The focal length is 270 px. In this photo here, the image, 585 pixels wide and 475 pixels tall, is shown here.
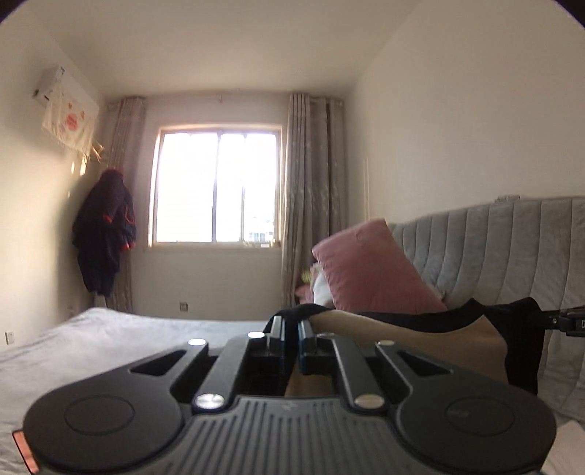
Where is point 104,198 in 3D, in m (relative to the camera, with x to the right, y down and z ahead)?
(-1.738, -0.549, 2.075)

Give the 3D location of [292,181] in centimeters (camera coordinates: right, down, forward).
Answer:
(1.5, -73.8, 259.1)

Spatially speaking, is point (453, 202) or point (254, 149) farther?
point (254, 149)

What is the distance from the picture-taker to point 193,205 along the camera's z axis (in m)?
2.702

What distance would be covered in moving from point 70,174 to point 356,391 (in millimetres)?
2821

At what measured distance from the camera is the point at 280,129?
274.4 centimetres

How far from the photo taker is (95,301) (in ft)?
7.185

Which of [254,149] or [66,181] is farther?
[254,149]

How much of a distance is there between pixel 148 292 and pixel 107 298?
0.459m

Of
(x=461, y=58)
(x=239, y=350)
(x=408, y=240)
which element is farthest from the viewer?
(x=408, y=240)

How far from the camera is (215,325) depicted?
1.569m

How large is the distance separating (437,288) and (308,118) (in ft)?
7.398

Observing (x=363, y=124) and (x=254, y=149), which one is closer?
(x=363, y=124)

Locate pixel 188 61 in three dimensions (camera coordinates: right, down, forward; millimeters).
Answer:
(-951, -1822, 1918)

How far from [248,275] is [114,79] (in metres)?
2.530

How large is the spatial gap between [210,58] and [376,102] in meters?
1.545

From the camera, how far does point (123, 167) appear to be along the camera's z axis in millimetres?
2358

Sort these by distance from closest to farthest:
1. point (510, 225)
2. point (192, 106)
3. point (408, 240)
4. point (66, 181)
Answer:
point (510, 225) → point (408, 240) → point (66, 181) → point (192, 106)

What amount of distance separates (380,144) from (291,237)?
1.176 metres

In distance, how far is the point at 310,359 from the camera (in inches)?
3.95

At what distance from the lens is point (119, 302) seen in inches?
92.63

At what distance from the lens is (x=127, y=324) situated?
4.533ft

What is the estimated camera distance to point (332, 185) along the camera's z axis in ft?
8.904
